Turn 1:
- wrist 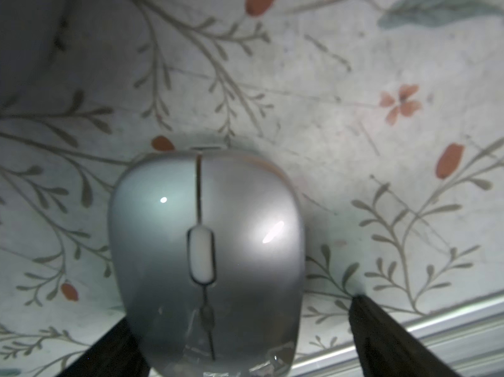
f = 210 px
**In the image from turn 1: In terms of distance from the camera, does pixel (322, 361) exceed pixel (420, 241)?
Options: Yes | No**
Yes

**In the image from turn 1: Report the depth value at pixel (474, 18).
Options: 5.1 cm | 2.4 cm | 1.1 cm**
5.1 cm

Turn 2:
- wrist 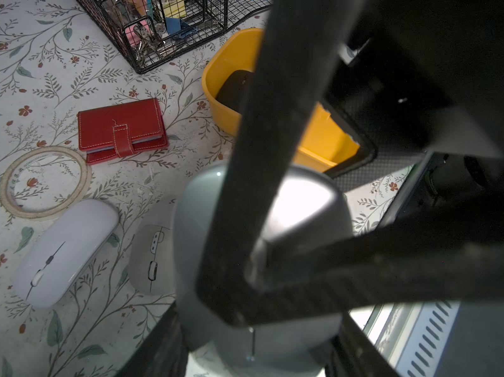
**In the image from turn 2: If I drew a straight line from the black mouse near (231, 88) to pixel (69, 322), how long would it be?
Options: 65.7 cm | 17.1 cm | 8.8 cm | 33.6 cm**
33.6 cm

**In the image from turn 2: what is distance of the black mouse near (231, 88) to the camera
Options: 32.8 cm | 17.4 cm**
32.8 cm

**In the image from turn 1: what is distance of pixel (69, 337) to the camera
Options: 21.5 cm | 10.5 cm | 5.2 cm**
10.5 cm

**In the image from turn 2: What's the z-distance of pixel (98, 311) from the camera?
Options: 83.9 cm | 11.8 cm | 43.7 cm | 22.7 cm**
22.7 cm

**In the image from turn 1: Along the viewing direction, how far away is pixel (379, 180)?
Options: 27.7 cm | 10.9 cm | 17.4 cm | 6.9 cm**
6.9 cm

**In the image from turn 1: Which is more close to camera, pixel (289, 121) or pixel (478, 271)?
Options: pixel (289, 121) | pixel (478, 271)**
pixel (289, 121)

